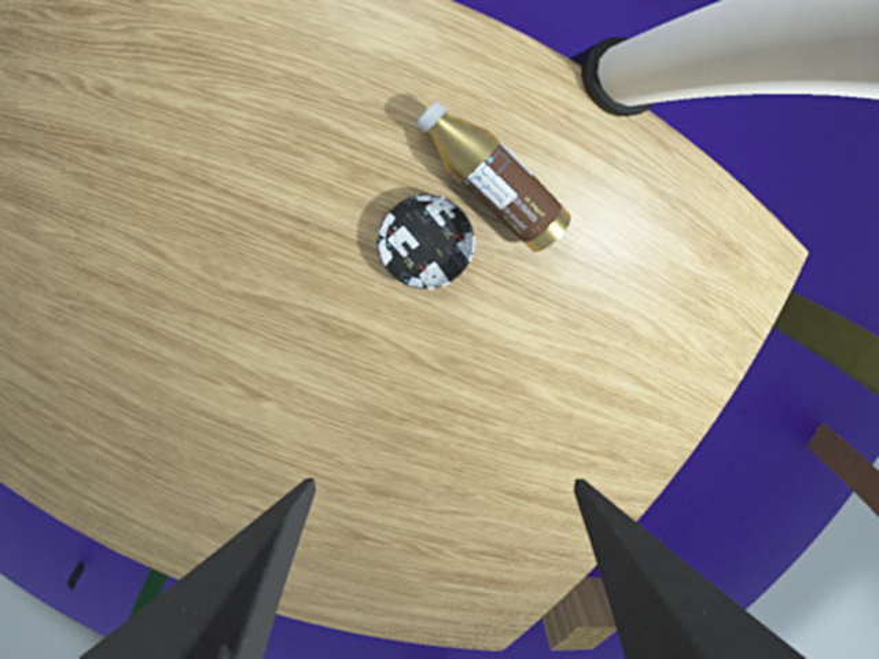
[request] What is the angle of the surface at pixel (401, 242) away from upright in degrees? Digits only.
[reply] 88
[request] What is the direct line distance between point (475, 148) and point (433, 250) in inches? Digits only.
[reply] 5
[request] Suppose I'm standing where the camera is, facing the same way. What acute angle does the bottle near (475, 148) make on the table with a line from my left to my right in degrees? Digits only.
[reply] 43
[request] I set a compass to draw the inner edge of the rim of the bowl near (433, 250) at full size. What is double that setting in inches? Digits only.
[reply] 4
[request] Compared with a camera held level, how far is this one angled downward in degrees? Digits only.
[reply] 67
